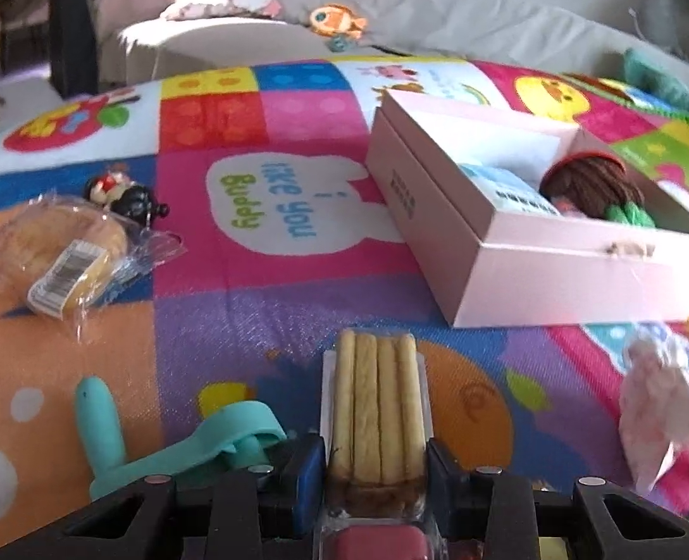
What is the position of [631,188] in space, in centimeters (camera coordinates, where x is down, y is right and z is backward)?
(-7.0, 19.9, -28.6)

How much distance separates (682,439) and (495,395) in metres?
0.087

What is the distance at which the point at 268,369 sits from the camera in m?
0.197

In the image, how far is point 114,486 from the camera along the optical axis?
12.3cm

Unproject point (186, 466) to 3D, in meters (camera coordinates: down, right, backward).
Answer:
(0.055, -0.049, -0.130)

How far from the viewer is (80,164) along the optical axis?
333mm

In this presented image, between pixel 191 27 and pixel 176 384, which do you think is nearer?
pixel 176 384

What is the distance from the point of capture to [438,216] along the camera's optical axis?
0.805ft

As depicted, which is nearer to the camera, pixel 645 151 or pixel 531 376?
pixel 531 376

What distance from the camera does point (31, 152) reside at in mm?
341

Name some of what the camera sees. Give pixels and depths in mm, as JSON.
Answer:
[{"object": "crumpled pink-and-white wrapper", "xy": [670, 412], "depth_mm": 154}, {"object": "blue-and-white packet", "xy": [509, 191], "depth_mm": 271}, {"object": "pink box", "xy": [560, 273], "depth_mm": 221}, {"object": "play mat", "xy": [256, 311], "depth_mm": 225}, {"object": "wrapped bun", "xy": [60, 254], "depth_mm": 184}, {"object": "grey sofa", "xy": [433, 14], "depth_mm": 1268}]

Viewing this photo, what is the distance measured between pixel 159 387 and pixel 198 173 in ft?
0.667

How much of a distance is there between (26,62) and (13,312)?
3792mm

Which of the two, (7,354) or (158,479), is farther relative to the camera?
(7,354)

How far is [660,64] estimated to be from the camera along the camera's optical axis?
859mm

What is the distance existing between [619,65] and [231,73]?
37.87 inches

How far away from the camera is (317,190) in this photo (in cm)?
33.3

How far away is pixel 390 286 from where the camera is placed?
0.255m
